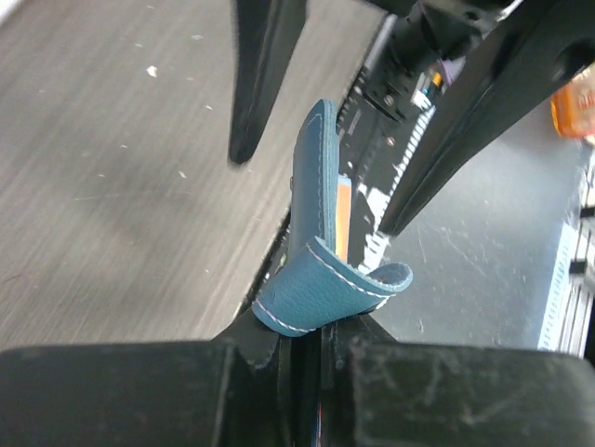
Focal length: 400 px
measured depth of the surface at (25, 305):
33 cm
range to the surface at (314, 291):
8 cm
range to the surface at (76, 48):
37 cm
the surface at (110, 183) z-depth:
37 cm
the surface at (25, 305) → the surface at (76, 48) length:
23 cm
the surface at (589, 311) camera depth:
70 cm
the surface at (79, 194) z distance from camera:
36 cm
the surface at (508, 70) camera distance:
10 cm
